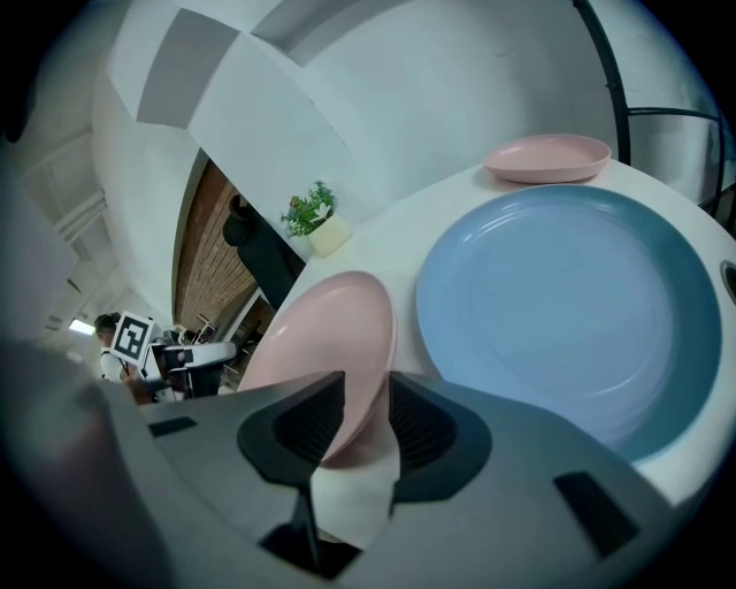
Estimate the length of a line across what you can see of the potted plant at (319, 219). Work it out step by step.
Physical size ~ 13.1 cm
Endpoints: (294, 236), (334, 210)
Apparent size = sqrt((334 - 294)**2 + (236 - 210)**2) = 48 px
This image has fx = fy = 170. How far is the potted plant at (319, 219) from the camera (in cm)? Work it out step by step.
Depth = focal length * physical size / apparent size = 170 * 13.1 / 48 = 46.4 cm
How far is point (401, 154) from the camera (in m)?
0.448
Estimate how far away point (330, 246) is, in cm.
46.8
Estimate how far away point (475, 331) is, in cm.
11.8
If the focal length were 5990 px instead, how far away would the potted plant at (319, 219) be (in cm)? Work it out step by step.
Depth = focal length * physical size / apparent size = 5990 * 13.1 / 48 = 1634.8 cm
